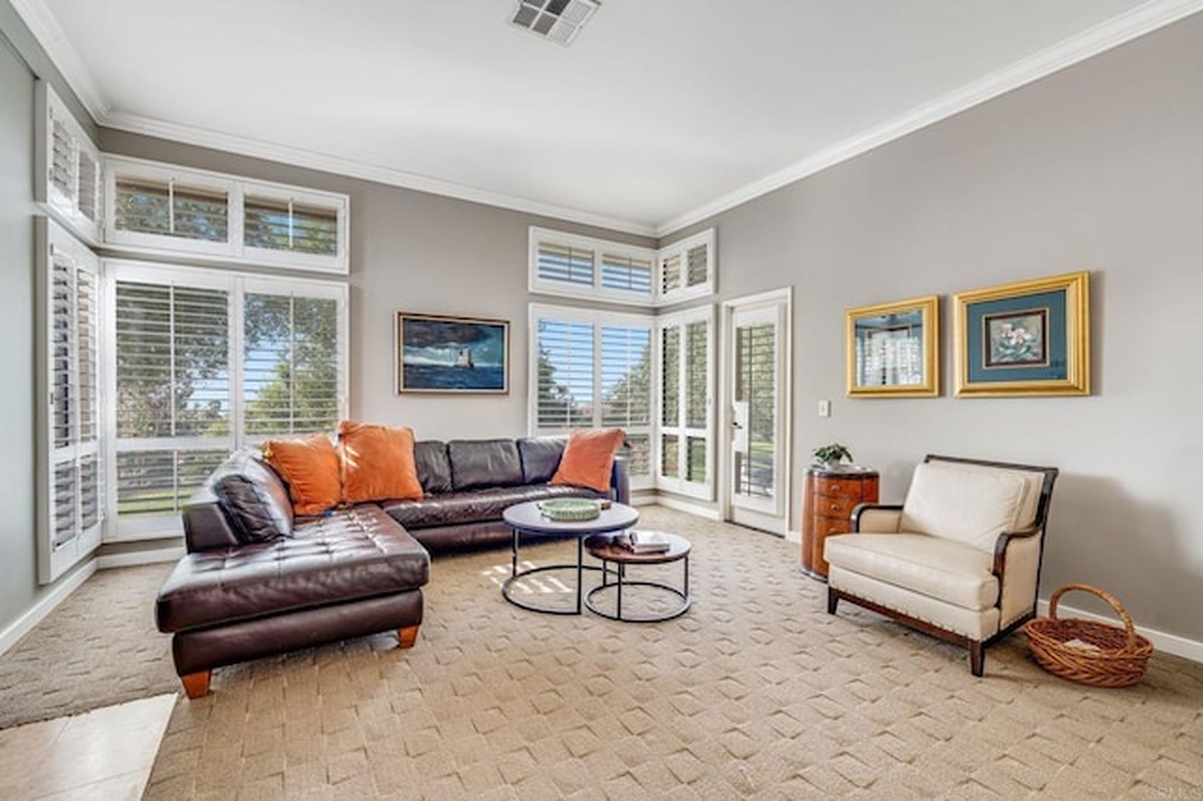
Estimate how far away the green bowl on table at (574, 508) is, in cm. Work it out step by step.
Edge pixels: (540, 509), (601, 509)
True size ~ 37.8 cm
Size in the image = 601 - 540 = 61 px
Focal length ~ 560 px
Depth = focal length * true size / size in the image = 560 * 37.8 / 61 = 347.0 cm
